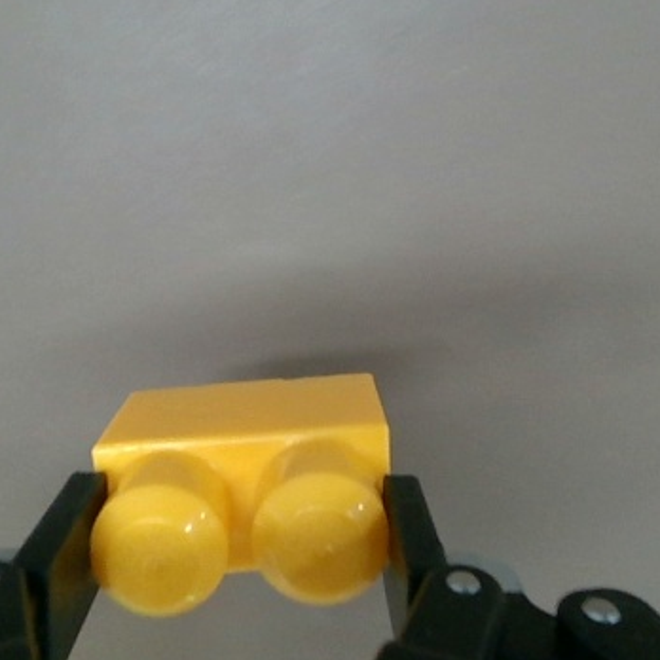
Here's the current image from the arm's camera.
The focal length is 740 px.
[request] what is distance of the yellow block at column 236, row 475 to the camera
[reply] Approx. 0.157 m
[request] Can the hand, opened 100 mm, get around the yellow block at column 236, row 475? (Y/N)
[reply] Y
